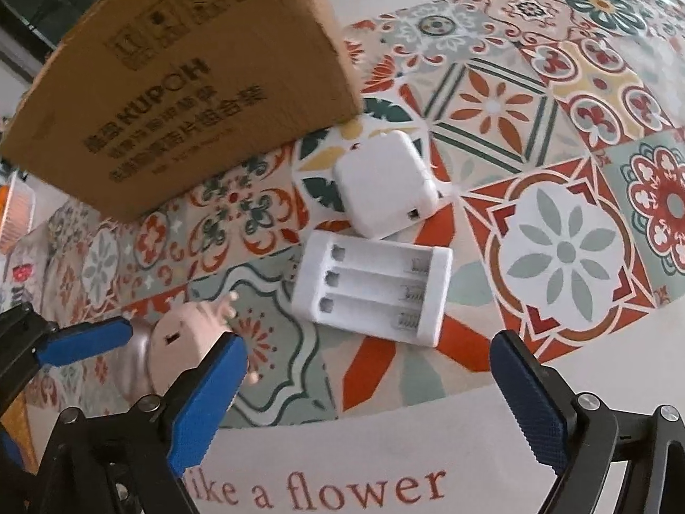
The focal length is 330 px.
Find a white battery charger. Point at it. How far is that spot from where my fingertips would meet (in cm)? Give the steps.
Where the fingertips would meet: pixel (369, 334), depth ≈ 12.9 cm
White battery charger: pixel (375, 290), depth ≈ 15.8 cm
Forward = object depth − fingertip depth = 15.8 − 12.9 = 2.9 cm
Right of the fingertips ≈ 0.3 cm
Down from the fingertips ≈ -1.4 cm
Distance = √(forward² + right² + down²) = √(2.9² + 0.3² + (-1.4)²) = 3.2 cm
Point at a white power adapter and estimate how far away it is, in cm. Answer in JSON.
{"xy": [386, 184], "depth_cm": 15.1}
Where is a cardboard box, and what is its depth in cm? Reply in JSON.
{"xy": [193, 75], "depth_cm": 13.1}
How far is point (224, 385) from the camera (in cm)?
9.4
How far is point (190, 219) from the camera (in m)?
0.218
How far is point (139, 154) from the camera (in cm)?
16.8
